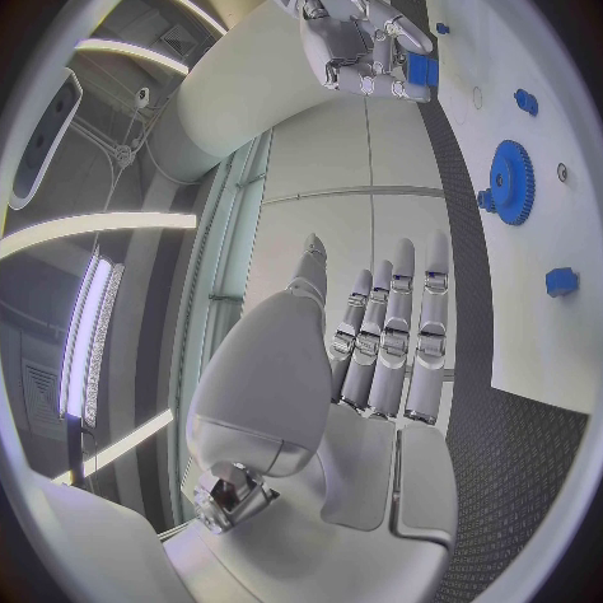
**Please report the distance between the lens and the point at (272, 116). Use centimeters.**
98.5

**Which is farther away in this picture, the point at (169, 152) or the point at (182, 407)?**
point at (182, 407)

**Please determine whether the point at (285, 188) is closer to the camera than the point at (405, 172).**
no

